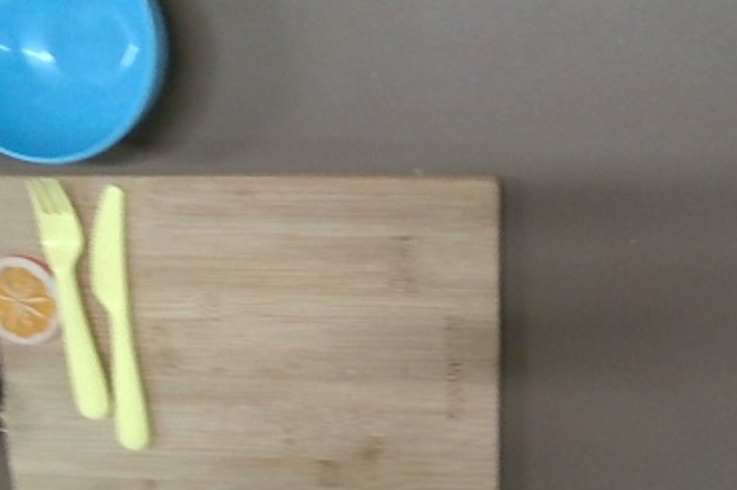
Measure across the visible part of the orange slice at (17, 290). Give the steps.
Actual span ~ 5.7 cm
Edge pixels: (17, 256), (17, 342)
Apparent span = 342 - 256 = 86 px
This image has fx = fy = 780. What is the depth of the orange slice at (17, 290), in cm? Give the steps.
Depth = focal length * actual span / apparent span = 780 * 5.7 / 86 = 51.7 cm
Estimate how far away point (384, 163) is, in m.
0.47
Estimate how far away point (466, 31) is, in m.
0.45
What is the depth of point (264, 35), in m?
0.46
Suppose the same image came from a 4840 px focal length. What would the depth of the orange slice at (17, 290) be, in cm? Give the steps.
Depth = focal length * actual span / apparent span = 4840 * 5.7 / 86 = 320.8 cm
